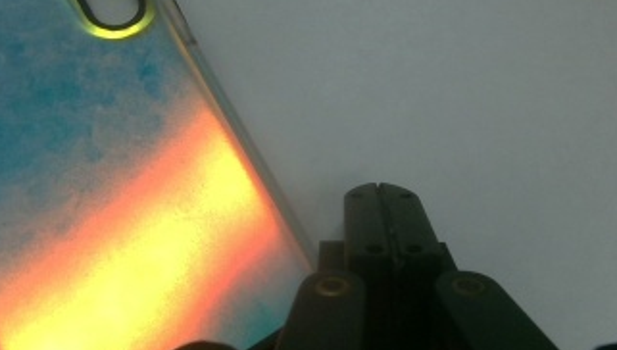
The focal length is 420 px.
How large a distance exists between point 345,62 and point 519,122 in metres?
0.060

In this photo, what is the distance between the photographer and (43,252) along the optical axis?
0.087m

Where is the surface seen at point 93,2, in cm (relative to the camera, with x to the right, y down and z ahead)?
(-5.1, -4.1, 10.5)

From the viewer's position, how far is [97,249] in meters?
0.088

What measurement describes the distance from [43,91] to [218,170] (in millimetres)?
41

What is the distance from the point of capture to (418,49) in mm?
135

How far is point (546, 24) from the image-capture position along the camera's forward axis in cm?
14.6

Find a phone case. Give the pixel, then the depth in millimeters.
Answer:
(93, 202), 91 millimeters

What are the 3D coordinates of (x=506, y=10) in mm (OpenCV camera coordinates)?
(70, -58, 145)

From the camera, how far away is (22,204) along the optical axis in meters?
0.089

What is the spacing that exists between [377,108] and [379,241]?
0.195ft

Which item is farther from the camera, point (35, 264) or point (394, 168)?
point (394, 168)

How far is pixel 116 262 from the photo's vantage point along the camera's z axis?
88mm

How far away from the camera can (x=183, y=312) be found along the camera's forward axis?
8.7 cm

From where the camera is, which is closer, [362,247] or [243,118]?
[362,247]

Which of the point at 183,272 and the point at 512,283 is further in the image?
the point at 512,283

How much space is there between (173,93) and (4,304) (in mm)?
55

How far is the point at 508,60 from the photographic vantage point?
13.9 centimetres
